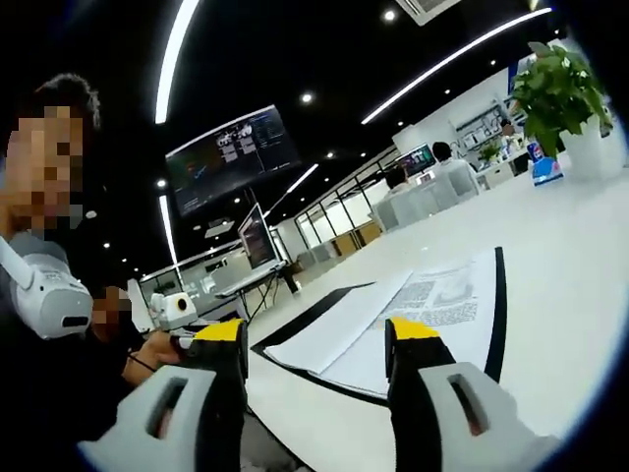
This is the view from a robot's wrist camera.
the spot at pixel [452, 247] distance from viewpoint - 42.9 centimeters
the spot at pixel [445, 188] vs the spot at pixel [439, 110] nearer camera - the spot at pixel [445, 188]
the spot at pixel [305, 303] depth from viewpoint - 64.8 centimeters
depth of the spot at pixel [438, 123] - 381.5 centimeters
additional distance the spot at pixel [393, 216] beyond the spot at pixel [361, 320] - 146.0 centimeters
estimated 3D distance, the spot at pixel [305, 303] to the spot at pixel [393, 216] - 142.5 centimeters
